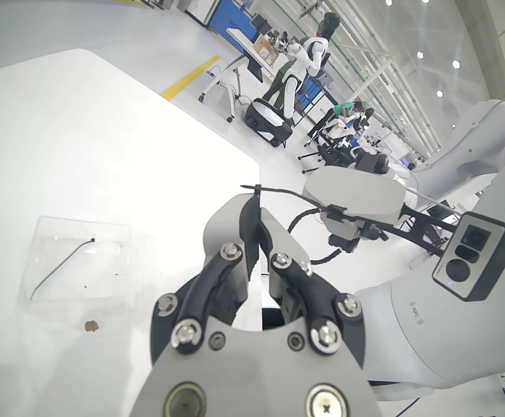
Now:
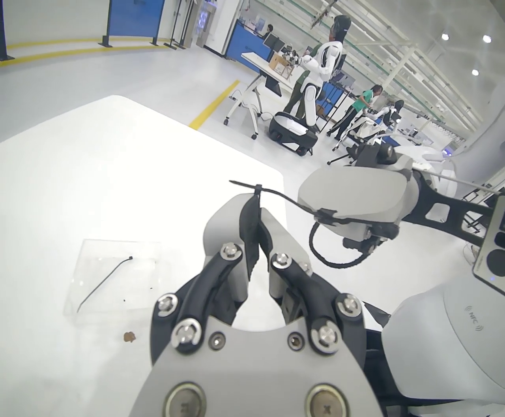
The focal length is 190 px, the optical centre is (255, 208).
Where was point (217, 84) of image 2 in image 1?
[195, 55]
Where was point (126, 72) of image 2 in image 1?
[92, 22]
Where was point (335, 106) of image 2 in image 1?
[312, 103]
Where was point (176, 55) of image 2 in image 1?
[154, 14]
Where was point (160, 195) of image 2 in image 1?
[129, 172]
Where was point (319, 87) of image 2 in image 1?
[300, 81]
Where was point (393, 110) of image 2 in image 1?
[363, 117]
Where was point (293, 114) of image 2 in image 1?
[272, 103]
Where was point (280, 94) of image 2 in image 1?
[261, 80]
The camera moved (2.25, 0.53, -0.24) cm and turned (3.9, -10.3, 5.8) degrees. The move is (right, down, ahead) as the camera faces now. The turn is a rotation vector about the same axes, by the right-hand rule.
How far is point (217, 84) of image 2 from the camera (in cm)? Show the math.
In image 1: (195, 55)
Lens distortion: too large to triangulate
Estimated depth ≈ 341.7 cm
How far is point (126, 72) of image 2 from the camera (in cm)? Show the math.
In image 1: (92, 22)
Lens distortion: too large to triangulate
Estimated depth ≈ 221.1 cm
